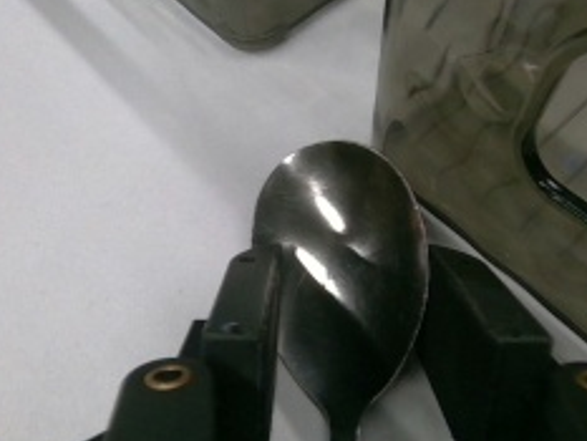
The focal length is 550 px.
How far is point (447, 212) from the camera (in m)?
0.117
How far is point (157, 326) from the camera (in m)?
0.113
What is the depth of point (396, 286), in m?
0.086
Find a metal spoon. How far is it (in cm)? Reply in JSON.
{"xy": [336, 205], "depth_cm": 9.0}
